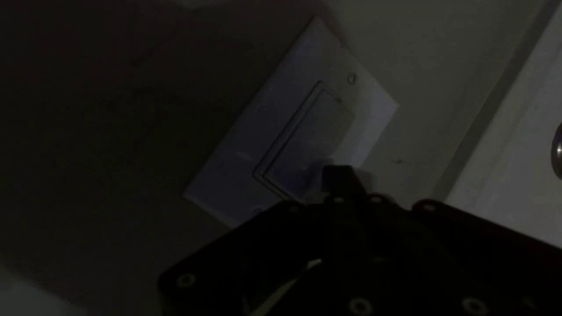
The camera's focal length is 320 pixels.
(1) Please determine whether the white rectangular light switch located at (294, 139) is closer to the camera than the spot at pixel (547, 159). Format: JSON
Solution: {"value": true}
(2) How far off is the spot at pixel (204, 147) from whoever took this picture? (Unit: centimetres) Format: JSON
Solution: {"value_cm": 16.8}
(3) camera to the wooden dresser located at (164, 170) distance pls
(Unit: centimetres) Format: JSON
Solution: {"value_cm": null}
